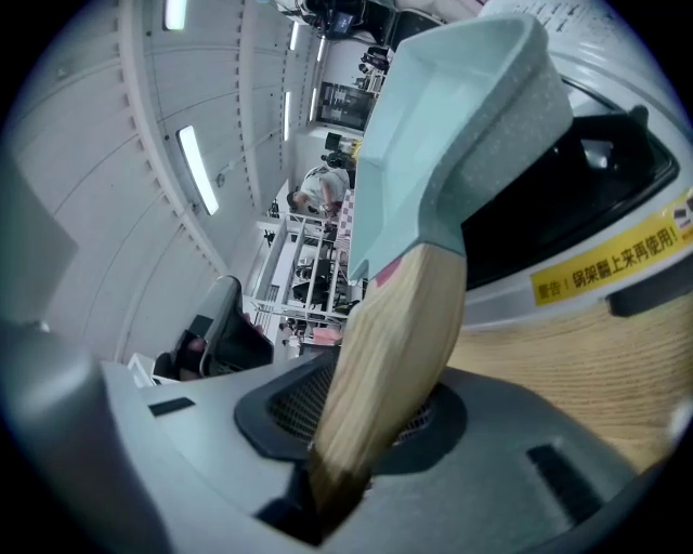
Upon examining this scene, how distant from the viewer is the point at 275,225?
3651 mm

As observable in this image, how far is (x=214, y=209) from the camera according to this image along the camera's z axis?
6.018 ft

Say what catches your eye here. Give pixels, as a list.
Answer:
- pan (455,120)

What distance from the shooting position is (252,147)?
8.291 feet

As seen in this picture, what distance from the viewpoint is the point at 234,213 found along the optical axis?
2.936 metres

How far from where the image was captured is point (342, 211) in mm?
1927

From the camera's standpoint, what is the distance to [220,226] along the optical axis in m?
2.558

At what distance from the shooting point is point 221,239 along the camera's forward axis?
8.804 ft
